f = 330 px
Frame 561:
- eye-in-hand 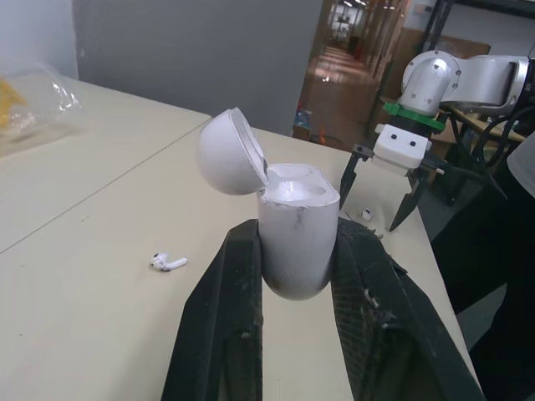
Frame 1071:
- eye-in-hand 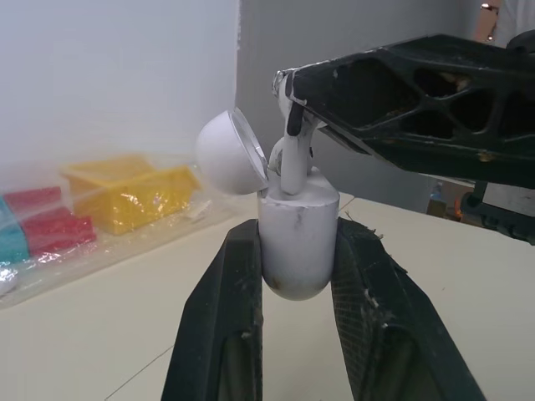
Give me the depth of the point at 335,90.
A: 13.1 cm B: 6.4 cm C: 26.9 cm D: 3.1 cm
B
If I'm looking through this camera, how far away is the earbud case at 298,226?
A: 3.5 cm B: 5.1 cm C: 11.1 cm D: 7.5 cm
D
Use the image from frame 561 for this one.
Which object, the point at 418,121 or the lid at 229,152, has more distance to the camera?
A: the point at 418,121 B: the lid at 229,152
A
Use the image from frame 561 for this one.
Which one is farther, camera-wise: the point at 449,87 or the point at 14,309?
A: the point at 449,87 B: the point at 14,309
A
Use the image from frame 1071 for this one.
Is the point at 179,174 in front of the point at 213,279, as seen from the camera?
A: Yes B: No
B
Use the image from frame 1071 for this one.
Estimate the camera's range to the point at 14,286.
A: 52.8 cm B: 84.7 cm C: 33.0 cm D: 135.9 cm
C
